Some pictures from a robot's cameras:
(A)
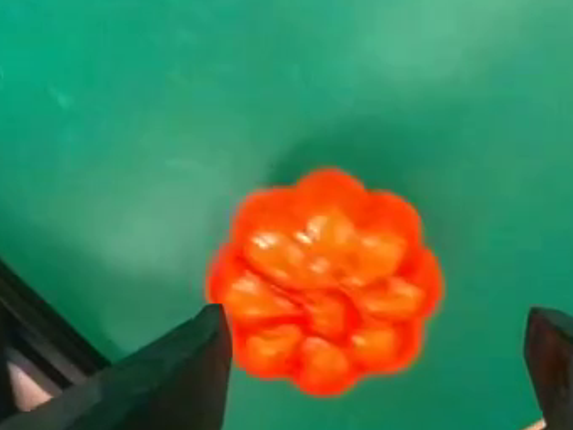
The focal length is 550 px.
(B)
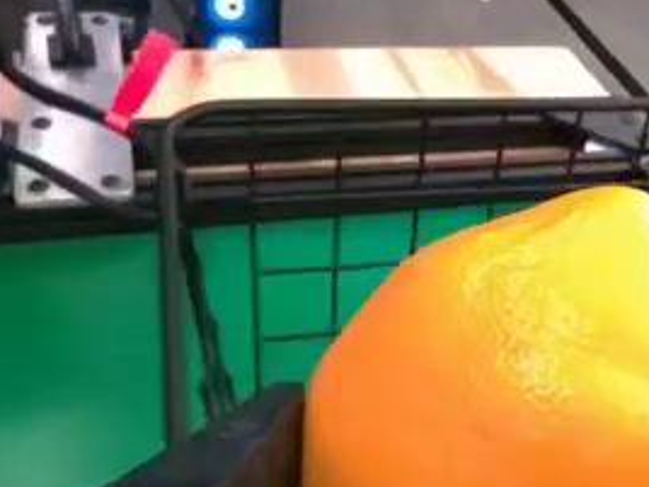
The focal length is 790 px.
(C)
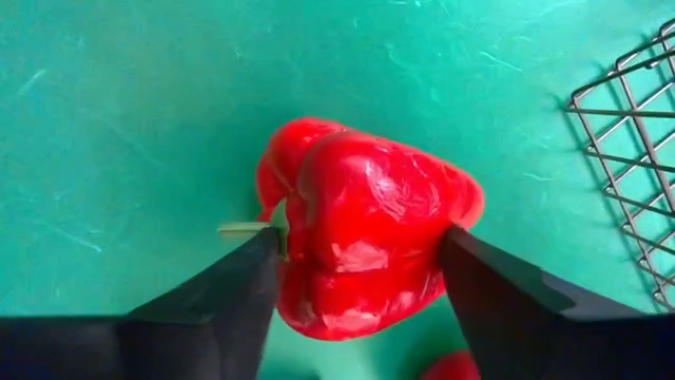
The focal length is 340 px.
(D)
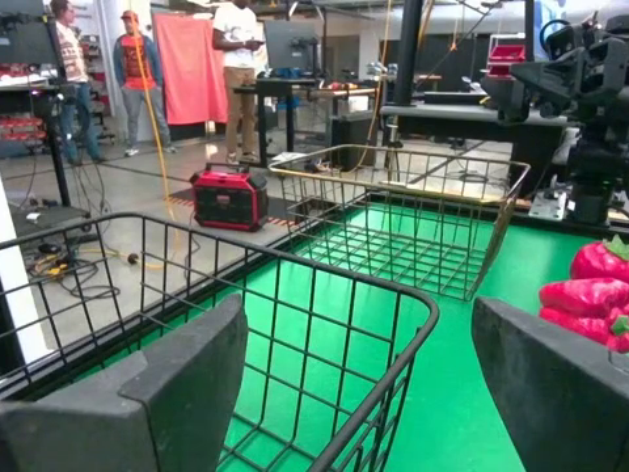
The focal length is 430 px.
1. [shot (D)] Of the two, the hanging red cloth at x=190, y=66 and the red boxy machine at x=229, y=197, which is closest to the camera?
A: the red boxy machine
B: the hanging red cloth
A: the red boxy machine
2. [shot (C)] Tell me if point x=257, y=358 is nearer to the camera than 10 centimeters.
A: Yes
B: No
A: Yes
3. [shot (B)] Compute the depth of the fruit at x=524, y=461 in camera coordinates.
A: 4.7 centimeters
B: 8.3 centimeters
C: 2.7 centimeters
B: 8.3 centimeters
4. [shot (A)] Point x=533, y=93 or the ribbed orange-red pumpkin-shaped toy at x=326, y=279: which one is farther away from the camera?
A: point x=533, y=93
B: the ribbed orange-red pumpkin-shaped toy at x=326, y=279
A: point x=533, y=93
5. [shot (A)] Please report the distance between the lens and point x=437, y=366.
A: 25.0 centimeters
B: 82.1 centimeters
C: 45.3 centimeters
A: 25.0 centimeters
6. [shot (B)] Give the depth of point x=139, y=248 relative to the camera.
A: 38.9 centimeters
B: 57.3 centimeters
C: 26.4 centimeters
A: 38.9 centimeters
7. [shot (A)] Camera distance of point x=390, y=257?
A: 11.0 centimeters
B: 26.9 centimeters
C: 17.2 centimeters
C: 17.2 centimeters
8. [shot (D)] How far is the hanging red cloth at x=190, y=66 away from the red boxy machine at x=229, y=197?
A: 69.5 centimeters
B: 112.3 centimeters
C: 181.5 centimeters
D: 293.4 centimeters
D: 293.4 centimeters
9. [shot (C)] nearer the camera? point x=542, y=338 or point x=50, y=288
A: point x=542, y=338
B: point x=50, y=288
A: point x=542, y=338
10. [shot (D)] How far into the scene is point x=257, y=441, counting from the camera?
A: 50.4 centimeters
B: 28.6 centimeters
B: 28.6 centimeters
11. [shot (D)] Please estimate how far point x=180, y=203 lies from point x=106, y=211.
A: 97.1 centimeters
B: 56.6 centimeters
B: 56.6 centimeters
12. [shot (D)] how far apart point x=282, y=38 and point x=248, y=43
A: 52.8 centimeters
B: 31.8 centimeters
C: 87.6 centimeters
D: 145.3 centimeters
A: 52.8 centimeters
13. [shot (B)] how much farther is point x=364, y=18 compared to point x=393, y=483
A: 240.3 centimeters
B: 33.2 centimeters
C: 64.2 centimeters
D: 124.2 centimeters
A: 240.3 centimeters
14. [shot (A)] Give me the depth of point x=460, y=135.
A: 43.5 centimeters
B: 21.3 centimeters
B: 21.3 centimeters
